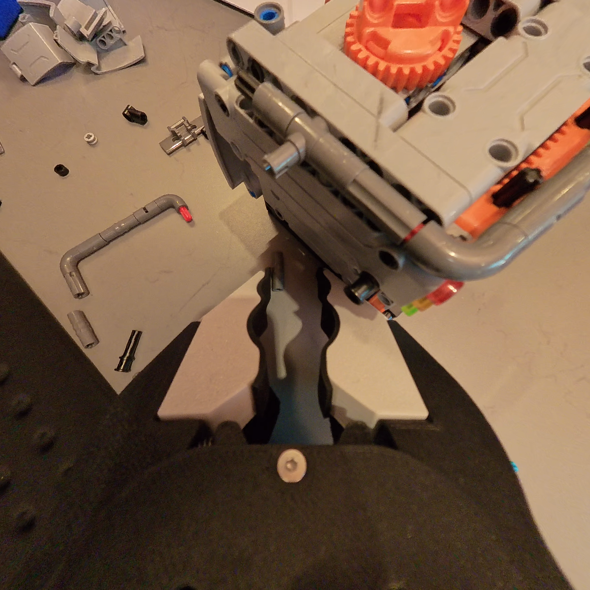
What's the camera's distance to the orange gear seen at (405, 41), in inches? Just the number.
2.3
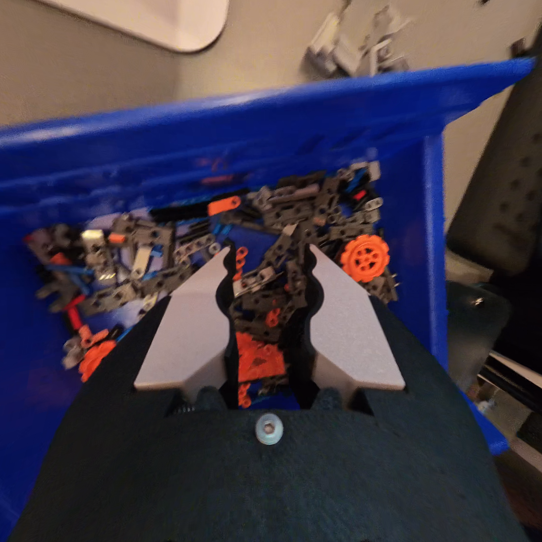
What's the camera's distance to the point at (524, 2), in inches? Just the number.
7.7
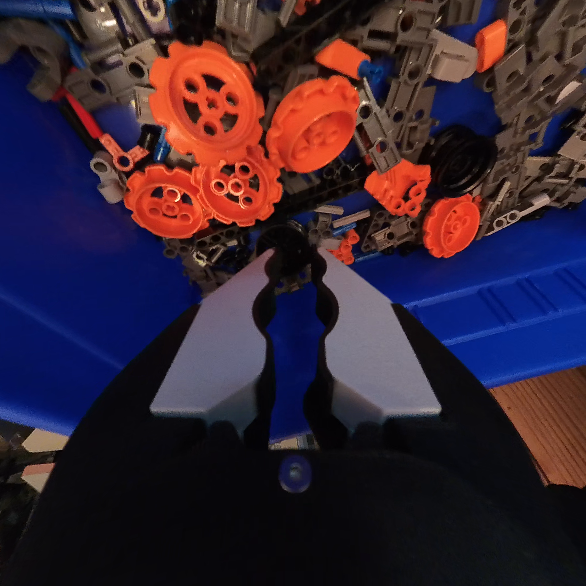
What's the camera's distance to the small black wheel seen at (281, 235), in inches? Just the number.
5.7
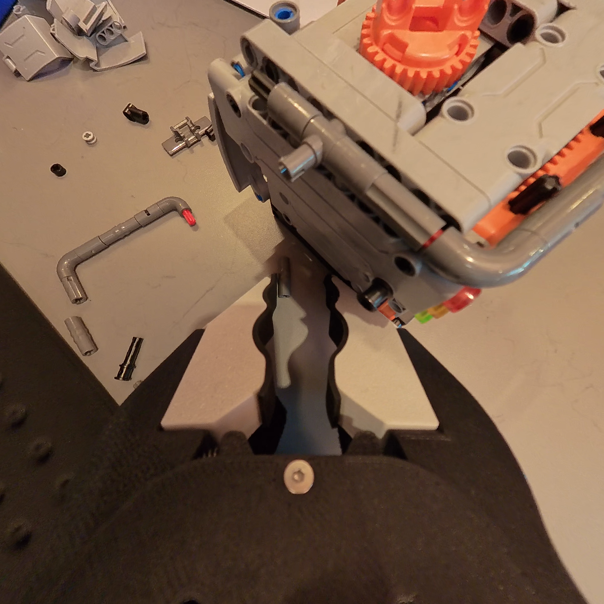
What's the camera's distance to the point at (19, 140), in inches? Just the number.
7.3
